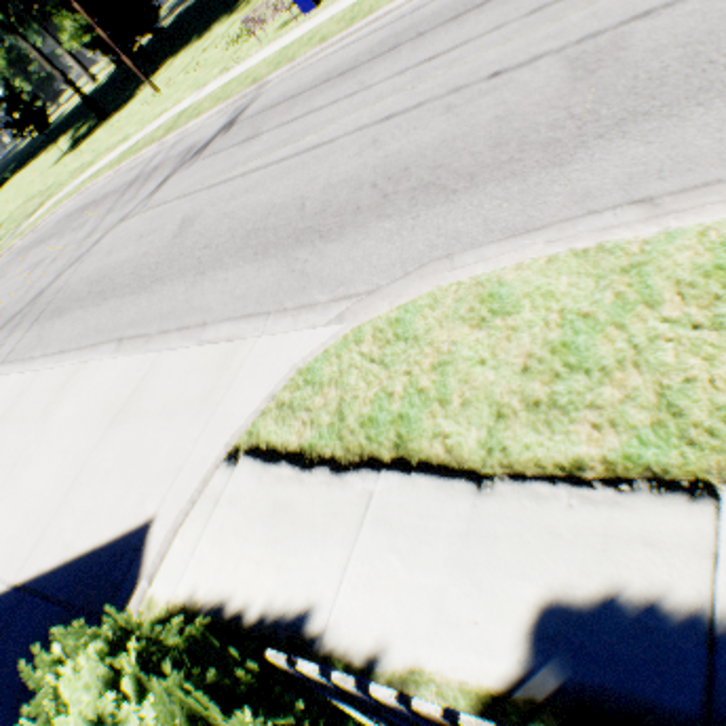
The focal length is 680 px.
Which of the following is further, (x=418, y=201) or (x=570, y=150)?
(x=418, y=201)

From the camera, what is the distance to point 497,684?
3723mm

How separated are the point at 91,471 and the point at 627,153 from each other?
6.70 meters

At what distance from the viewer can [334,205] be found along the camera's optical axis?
8.79 metres

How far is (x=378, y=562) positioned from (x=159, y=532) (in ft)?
8.88

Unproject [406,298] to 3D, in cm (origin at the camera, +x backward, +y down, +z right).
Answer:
(-627, -62, 38)

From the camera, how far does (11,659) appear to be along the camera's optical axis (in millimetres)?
6730

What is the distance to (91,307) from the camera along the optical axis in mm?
12714

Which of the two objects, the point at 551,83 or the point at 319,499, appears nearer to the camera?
the point at 319,499

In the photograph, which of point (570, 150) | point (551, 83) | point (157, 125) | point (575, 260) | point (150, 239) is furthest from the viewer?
point (157, 125)

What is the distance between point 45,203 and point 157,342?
21.1m

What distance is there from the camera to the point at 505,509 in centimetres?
429

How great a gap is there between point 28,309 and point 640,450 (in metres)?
15.6

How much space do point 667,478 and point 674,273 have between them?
4.87 ft

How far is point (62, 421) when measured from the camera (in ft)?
31.7

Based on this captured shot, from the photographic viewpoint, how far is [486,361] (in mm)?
5131

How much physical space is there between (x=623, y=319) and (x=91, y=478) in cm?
616

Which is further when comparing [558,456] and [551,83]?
[551,83]

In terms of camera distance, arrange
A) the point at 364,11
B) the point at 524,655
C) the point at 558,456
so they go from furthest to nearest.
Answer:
the point at 364,11, the point at 558,456, the point at 524,655

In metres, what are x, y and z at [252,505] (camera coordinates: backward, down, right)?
(-5.78, 1.13, -0.94)

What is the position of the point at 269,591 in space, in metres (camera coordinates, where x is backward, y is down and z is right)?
(-5.06, 1.57, -0.69)

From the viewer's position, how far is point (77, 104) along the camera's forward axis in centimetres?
6555

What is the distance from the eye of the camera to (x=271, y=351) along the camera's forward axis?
7.35 meters
